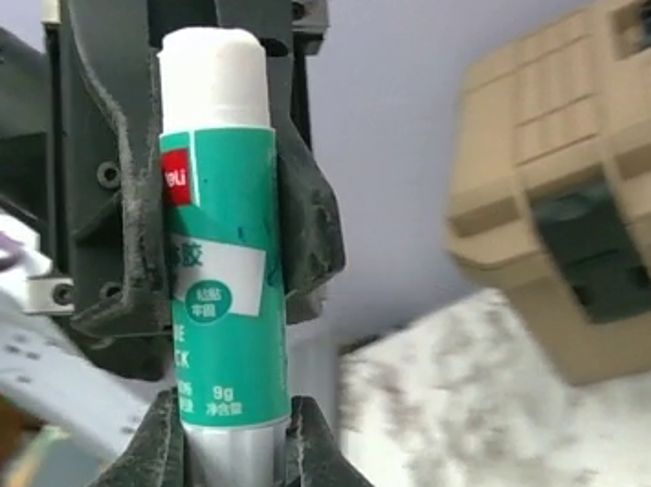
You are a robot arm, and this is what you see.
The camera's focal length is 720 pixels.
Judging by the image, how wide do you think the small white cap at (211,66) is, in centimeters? 1.7cm
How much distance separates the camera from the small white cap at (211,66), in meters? 0.110m
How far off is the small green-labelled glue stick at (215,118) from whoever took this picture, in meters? 0.109m
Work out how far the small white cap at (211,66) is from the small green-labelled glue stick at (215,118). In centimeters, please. 0.8cm
